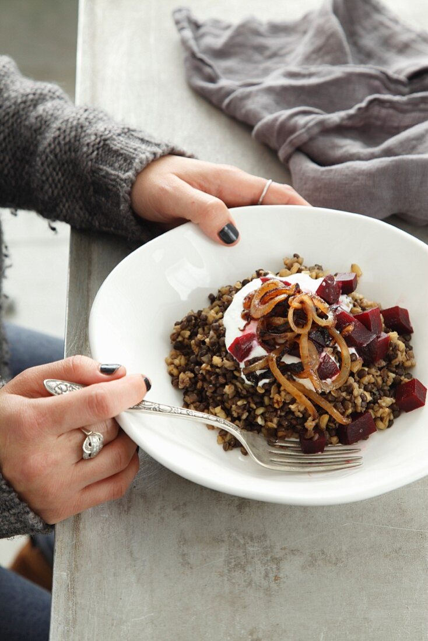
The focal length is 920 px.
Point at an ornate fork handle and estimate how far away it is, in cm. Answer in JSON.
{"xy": [153, 408], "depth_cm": 50.8}
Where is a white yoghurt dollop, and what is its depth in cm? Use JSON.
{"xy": [239, 324], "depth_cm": 54.9}
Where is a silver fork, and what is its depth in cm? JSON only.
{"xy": [249, 440], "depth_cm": 53.1}
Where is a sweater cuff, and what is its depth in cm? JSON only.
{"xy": [122, 180], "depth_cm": 64.0}
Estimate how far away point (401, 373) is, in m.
0.551
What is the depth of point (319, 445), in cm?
52.4
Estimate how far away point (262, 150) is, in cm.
75.8
